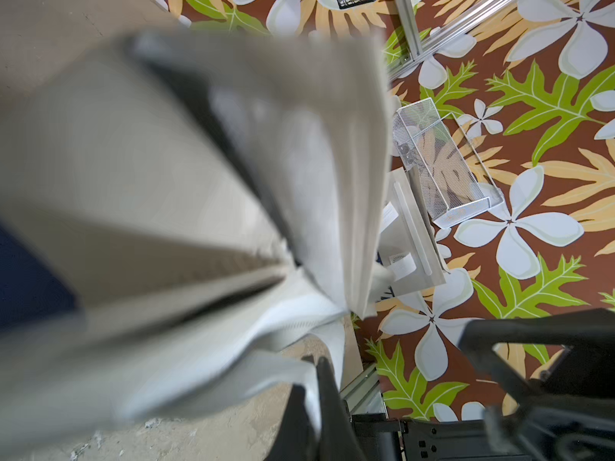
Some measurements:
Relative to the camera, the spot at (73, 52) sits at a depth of 32 centimeters.
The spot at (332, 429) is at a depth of 6 centimeters.
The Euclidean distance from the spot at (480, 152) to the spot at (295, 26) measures 53 centimeters.
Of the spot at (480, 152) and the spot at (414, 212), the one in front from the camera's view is the spot at (414, 212).
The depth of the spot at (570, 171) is 52 centimeters.
